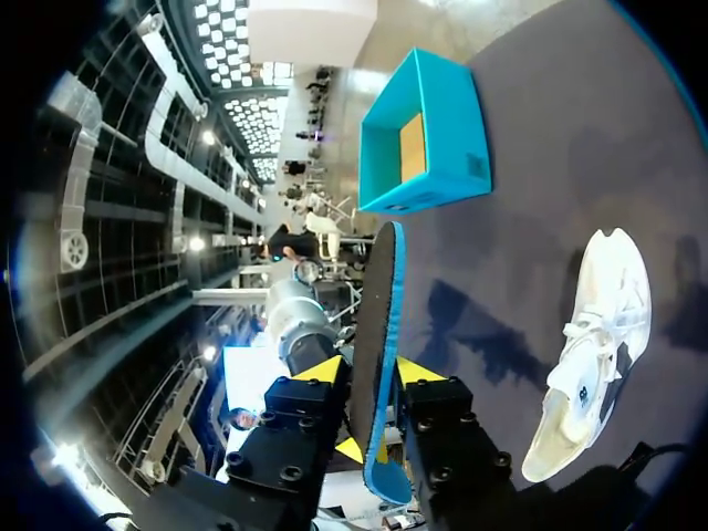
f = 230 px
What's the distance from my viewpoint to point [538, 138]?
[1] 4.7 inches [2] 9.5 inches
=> 2
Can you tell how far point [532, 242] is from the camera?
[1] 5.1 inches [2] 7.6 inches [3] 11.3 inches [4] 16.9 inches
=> 3
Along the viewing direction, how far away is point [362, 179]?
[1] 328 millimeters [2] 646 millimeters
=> 2
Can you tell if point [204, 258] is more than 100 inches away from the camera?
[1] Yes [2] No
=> 1
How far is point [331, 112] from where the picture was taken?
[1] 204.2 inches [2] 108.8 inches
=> 1
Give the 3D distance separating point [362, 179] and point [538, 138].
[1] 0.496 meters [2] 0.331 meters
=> 1
